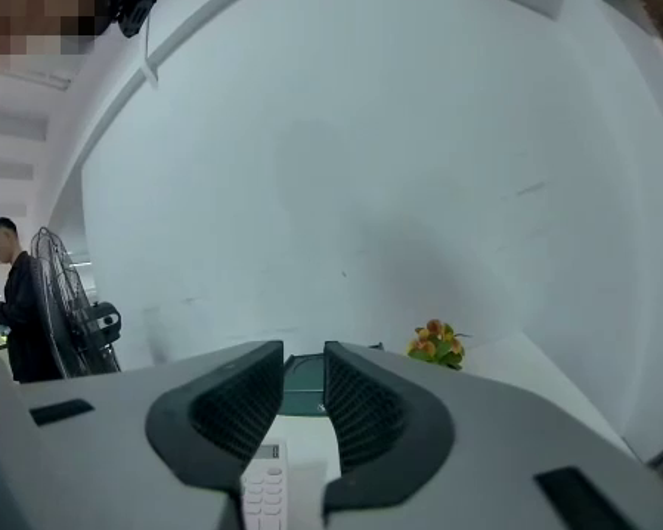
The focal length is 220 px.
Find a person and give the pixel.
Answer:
[9,294]

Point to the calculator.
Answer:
(266, 505)

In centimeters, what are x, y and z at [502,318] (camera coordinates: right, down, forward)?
(40.6, 13.5, 47.0)

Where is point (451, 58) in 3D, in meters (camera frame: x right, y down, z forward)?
(0.319, -0.503, 0.390)

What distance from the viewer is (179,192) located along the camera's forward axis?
67.8 centimetres

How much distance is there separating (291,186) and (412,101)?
376 mm

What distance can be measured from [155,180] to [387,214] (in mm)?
904

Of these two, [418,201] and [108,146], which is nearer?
[418,201]

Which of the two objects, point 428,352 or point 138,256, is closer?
point 428,352

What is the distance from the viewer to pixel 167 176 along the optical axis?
688mm

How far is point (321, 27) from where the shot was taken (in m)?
0.448

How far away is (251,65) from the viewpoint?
525 millimetres

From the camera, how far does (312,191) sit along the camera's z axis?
21.38 inches

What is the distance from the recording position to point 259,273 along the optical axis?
625 mm

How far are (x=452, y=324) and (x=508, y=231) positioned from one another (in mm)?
249

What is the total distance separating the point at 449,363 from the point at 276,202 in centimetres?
53.3

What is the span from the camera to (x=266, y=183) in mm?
574

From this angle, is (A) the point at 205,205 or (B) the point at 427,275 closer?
(B) the point at 427,275

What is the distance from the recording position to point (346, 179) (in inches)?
20.30
